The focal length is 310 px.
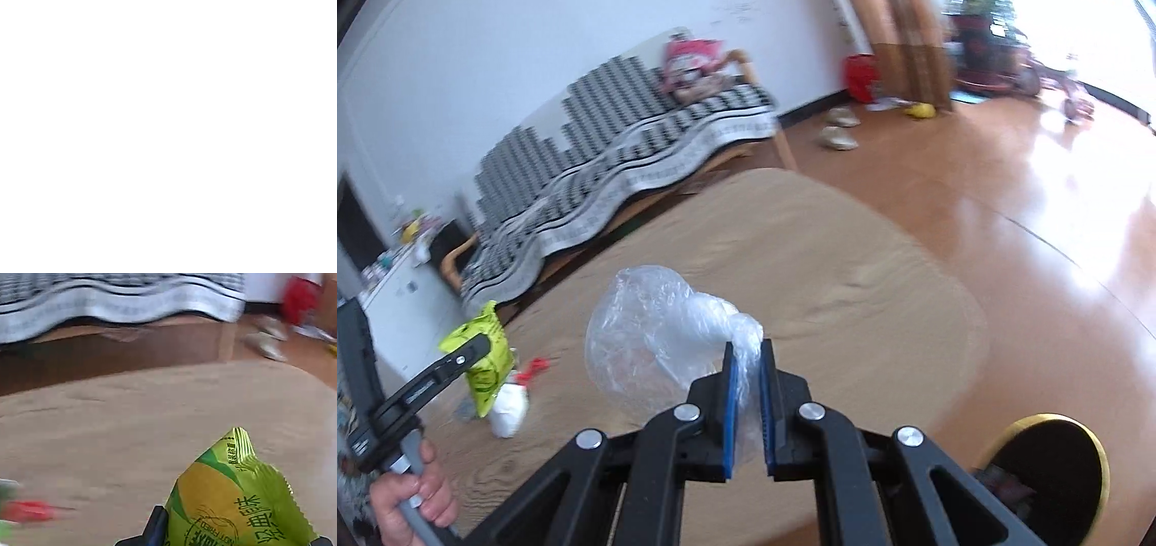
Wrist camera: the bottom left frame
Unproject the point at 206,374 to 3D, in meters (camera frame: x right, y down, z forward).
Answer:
(0.061, -0.058, 0.502)

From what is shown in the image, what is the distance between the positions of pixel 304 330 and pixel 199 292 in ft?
4.345

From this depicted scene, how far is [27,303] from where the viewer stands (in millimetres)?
898

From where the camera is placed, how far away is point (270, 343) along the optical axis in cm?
170.0

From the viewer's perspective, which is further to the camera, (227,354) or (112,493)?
(227,354)

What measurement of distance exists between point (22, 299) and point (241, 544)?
1.034m

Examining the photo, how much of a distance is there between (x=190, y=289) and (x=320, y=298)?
4.749 feet

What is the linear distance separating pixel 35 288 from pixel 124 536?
0.925 metres

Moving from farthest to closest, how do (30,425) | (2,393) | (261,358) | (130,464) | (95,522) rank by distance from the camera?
(261,358) > (2,393) > (30,425) > (130,464) > (95,522)

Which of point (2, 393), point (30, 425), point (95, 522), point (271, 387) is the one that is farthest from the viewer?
point (2, 393)

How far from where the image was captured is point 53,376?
1326 mm

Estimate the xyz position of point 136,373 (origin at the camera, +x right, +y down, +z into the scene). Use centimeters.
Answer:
(-5.1, -5.6, 48.7)

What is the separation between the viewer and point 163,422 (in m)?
0.393

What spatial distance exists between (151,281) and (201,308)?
0.232 metres

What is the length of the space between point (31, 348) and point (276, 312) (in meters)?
1.813

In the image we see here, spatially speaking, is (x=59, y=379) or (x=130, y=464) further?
(x=59, y=379)

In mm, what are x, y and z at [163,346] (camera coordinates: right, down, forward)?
(-32, -336, 1637)

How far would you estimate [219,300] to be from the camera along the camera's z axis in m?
1.165

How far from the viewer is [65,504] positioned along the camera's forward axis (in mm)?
284

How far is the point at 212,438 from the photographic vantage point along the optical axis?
37.3cm

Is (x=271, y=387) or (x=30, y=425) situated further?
(x=271, y=387)

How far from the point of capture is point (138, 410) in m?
0.411

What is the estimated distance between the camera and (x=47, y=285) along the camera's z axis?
3.024ft
